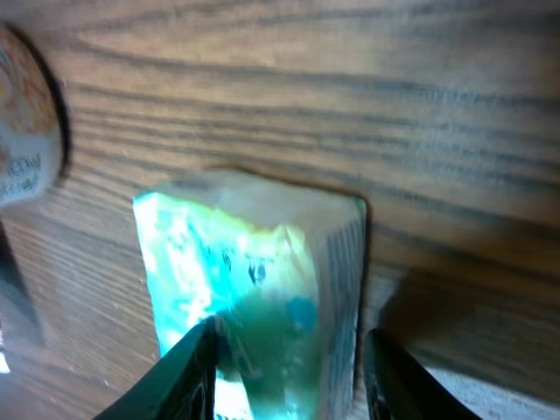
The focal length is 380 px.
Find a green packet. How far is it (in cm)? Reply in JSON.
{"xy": [252, 240], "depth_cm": 7.9}
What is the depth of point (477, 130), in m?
0.07
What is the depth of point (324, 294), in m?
0.08
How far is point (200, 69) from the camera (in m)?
0.10
